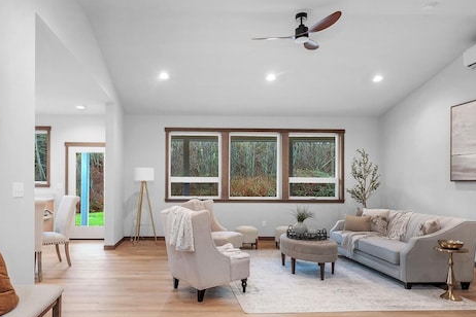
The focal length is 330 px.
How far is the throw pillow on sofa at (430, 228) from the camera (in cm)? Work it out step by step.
Endpoints: (416, 233), (441, 225)
Actual size ~ 31.3 cm
Apparent size = sqrt((441 - 416)**2 + (233 - 225)**2) = 26 px
Distance = focal length * actual size / apparent size = 330 * 31.3 / 26 = 397.3 cm
